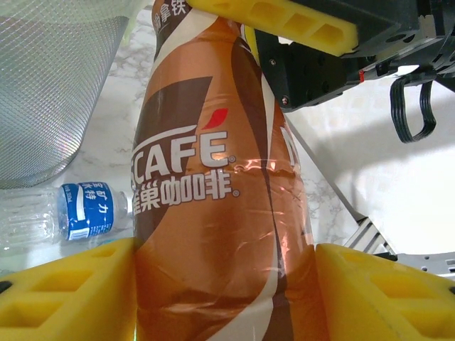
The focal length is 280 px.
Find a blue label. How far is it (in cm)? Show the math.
Location: (89, 199)
Edges: (87, 182), (91, 236)
Size in the image = sqrt((91 - 87)**2 + (236 - 182)**2) = 54 px
Real size ~ 5.9 cm
Depth = focal length * real size / size in the image = 280 * 5.9 / 54 = 30.6 cm
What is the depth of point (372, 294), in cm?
6.1
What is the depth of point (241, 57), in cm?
9.0
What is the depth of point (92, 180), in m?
0.38
